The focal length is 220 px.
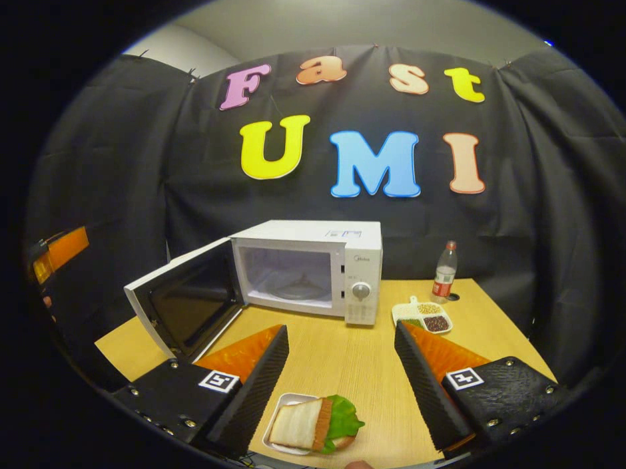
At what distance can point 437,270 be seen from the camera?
56.3 cm

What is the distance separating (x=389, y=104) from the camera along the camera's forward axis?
0.687 metres

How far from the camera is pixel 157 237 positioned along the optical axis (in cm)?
95.3

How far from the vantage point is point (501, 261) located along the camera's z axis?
629 millimetres

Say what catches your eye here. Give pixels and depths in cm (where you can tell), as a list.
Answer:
- bottle [443, 272]: 54.3 cm
- small white tray [270, 438]
- sandwich [314, 425]
- sectioned snack dish [423, 314]: 49.1 cm

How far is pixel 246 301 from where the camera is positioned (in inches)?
23.87

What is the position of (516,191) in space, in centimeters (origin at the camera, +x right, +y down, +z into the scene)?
(83.0, -21.5, 56.6)

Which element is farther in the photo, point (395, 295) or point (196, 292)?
point (395, 295)

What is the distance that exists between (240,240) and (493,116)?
1.161m

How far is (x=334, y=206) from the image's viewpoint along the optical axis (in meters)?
0.810

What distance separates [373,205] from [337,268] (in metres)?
0.393

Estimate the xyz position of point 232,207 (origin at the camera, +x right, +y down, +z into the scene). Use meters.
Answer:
(-0.364, -0.137, 0.903)

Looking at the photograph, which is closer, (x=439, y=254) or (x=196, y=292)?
(x=196, y=292)

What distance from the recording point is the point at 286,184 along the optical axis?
83.5 cm

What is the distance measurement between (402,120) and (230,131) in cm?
76.2

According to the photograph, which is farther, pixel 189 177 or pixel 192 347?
pixel 189 177

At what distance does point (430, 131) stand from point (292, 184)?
2.021 feet

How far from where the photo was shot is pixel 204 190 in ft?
3.004
